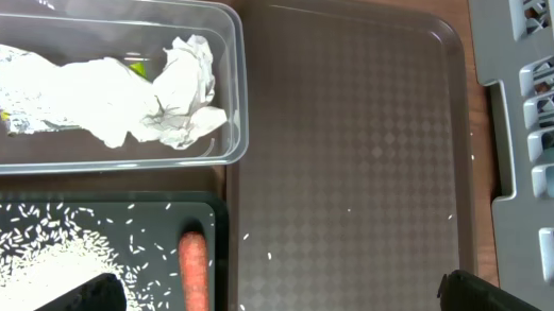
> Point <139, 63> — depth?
0.340 m or so.
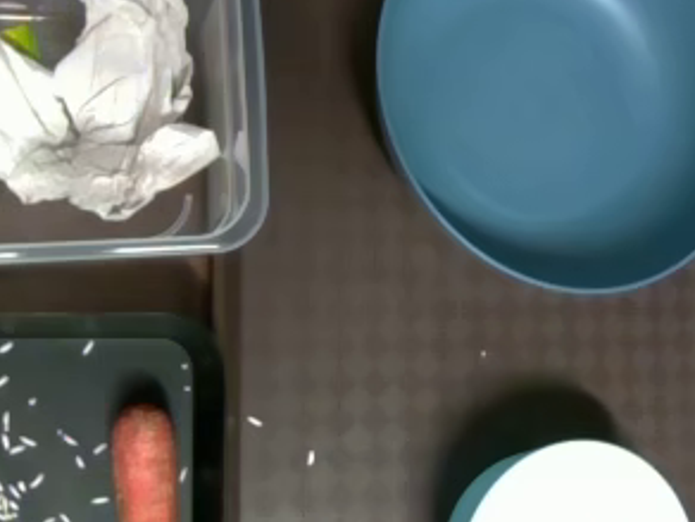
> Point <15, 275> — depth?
0.341 m or so.
